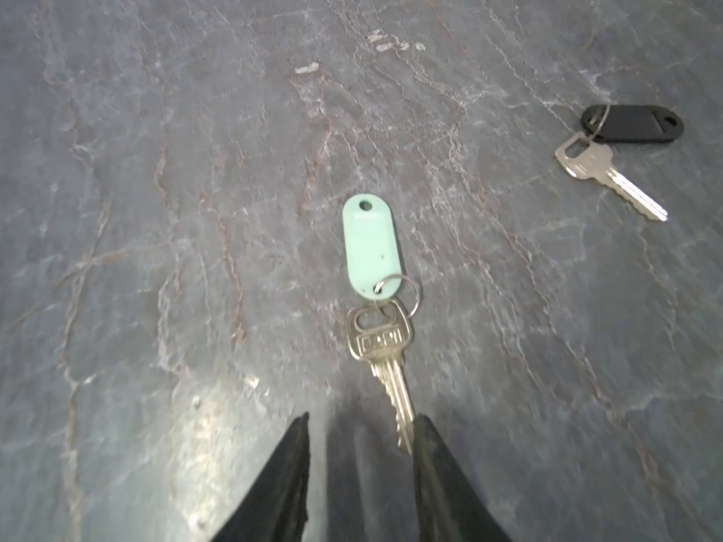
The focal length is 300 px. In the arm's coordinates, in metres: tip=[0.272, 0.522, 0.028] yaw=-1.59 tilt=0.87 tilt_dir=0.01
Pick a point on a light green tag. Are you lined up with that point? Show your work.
Light green tag: at (369, 232)
Spot straight below the gripper: (359, 428)
Offset right in the picture ~ 0.006 m
Offset up in the picture ~ 0.072 m
Picture right, in the arm's axes = (cos(yaw), sin(yaw)) = (cos(-1.59), sin(-1.59)) = (-0.019, -1.000)
Picture up, in the arm's axes = (-sin(yaw), cos(yaw)) = (1.000, -0.019)
Move = offset right * picture right + offset up * picture up = 0.006 * (-0.019, -1.000) + 0.072 * (1.000, -0.019) = (0.072, -0.007) m
New position = tip + move = (0.272, 0.522) + (0.072, -0.007) = (0.344, 0.515) m
Length of the move = sqrt(0.072**2 + (-0.007)**2) = 0.072 m
Lined up (within 0.02 m)? 0.072 >= 0.02, so no
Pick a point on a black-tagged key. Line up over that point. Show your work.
Black-tagged key: at (634, 123)
Spot straight below the gripper: (359, 428)
Offset right in the picture ~ 0.139 m
Offset up in the picture ~ 0.127 m
Picture right, in the arm's axes = (cos(yaw), sin(yaw)) = (cos(-1.59), sin(-1.59)) = (-0.019, -1.000)
Picture up, in the arm's axes = (-sin(yaw), cos(yaw)) = (1.000, -0.019)
Move = offset right * picture right + offset up * picture up = 0.139 * (-0.019, -1.000) + 0.127 * (1.000, -0.019) = (0.124, -0.141) m
New position = tip + move = (0.272, 0.522) + (0.124, -0.141) = (0.396, 0.381) m
Length of the move = sqrt(0.124**2 + (-0.141)**2) = 0.188 m
Lined up already (within 0.02 m)? 0.188 >= 0.02, so no
